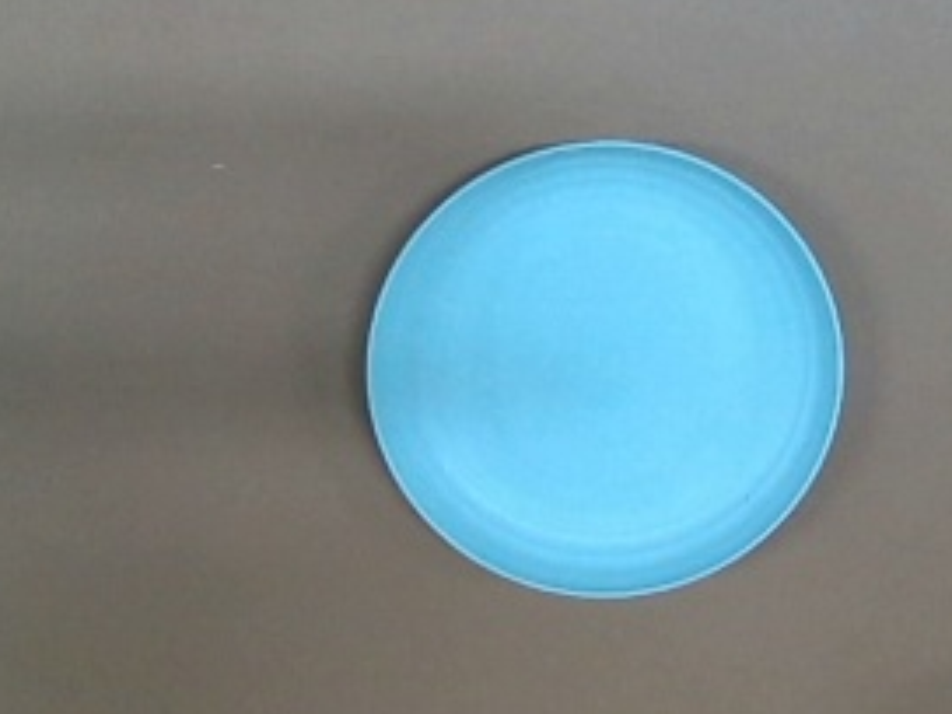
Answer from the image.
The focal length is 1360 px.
**I'm wondering whether the blue plate @ 603,358 is less wide than 0.4m. True or false?**
true

